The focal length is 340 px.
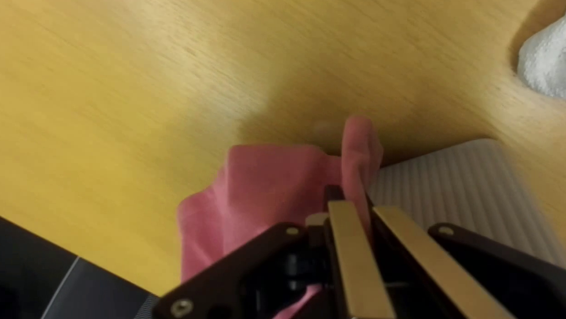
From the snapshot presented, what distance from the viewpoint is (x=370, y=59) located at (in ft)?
0.721

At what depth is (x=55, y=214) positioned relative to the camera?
0.450 meters

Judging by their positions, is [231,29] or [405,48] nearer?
[405,48]

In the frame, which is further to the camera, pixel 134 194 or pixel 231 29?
pixel 134 194

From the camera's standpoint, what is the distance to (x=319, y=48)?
226 mm

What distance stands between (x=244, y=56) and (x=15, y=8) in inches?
7.86

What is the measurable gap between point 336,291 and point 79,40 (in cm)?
29.4

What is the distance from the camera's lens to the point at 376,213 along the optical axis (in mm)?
137

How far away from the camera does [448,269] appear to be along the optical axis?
92 millimetres

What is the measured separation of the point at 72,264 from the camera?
0.542 metres

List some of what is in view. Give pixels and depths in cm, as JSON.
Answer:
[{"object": "pink cloth", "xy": [272, 186], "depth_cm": 19.5}, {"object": "bin", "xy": [452, 191], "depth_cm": 19.1}]

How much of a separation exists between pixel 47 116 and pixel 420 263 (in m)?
0.381

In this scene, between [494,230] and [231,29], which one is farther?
[231,29]

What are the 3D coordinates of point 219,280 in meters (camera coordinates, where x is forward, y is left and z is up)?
(0.091, 0.017, -0.033)

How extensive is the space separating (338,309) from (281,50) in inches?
7.43

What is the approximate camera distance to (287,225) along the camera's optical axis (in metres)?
0.120

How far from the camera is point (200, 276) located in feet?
0.307

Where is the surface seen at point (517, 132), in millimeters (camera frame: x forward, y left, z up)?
(221, -155, 18)
